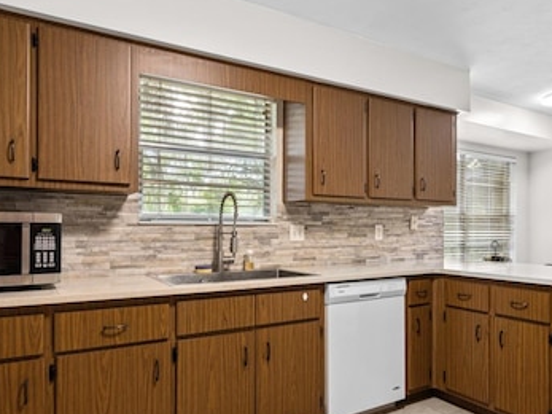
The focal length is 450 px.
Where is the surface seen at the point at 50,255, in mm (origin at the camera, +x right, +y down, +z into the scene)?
(-993, 224, 2074)

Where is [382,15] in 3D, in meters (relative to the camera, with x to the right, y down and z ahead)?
(0.69, -1.20, 2.91)

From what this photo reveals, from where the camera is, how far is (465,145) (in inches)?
205

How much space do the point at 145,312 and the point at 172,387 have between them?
1.30 ft

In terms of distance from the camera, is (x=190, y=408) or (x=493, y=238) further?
(x=493, y=238)

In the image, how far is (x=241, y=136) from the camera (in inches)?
125

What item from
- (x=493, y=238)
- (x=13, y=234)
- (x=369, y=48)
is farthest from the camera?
(x=493, y=238)

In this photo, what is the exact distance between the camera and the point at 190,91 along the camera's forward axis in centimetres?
297

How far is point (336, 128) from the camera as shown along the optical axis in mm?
3135

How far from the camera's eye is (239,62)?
2800 mm

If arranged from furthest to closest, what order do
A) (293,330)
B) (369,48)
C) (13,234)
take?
1. (369,48)
2. (293,330)
3. (13,234)

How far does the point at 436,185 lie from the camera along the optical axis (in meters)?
3.63

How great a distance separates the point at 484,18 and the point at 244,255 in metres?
2.18

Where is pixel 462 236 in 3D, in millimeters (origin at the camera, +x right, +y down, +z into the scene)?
(2163, 349, 5058)

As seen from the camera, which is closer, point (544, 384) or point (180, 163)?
point (544, 384)

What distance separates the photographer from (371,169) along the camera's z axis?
3.28 meters

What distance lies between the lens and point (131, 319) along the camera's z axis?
81.2 inches

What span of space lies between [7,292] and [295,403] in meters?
1.54

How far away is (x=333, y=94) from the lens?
124 inches

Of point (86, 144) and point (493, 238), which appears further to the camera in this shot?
point (493, 238)

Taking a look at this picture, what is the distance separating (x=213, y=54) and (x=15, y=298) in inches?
64.4

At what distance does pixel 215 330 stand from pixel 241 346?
17 centimetres

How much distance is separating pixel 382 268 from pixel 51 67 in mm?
2260
